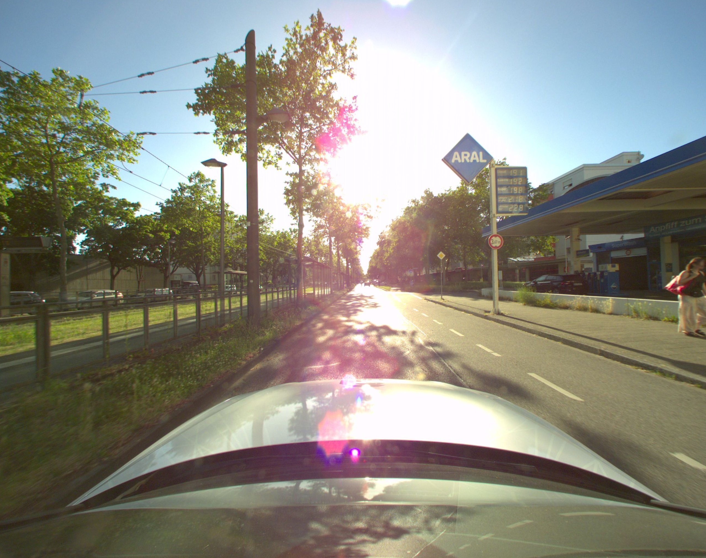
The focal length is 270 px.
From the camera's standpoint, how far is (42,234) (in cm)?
2890

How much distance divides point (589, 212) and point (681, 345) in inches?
474

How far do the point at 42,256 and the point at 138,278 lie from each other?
1352 centimetres

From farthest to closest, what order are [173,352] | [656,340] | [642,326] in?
[642,326] > [656,340] > [173,352]

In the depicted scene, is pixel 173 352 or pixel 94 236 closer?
pixel 173 352

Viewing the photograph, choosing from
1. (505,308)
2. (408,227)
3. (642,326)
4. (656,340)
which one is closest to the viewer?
(656,340)

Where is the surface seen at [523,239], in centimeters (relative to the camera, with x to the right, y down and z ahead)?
(2389, -544, 3688)

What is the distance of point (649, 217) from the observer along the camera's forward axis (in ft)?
51.5

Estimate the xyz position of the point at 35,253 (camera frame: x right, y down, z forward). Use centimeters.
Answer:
(-3502, -274, 3004)

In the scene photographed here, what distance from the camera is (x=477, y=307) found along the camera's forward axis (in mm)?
12808

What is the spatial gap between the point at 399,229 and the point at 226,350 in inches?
2149

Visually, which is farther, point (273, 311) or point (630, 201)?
point (630, 201)

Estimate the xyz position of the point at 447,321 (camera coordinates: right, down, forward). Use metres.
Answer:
(3.46, 1.52, 9.67)

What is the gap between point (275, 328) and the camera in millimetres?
7119

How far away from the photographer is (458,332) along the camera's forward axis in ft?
25.4

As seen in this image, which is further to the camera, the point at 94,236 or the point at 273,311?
the point at 94,236

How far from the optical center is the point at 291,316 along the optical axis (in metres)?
9.17

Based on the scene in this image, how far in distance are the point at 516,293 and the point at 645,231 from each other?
6959 millimetres

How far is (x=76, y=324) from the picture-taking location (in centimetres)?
1073

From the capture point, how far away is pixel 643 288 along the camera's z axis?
2157 cm

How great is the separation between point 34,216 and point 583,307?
133ft

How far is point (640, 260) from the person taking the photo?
77.3 ft

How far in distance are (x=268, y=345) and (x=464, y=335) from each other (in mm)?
5149
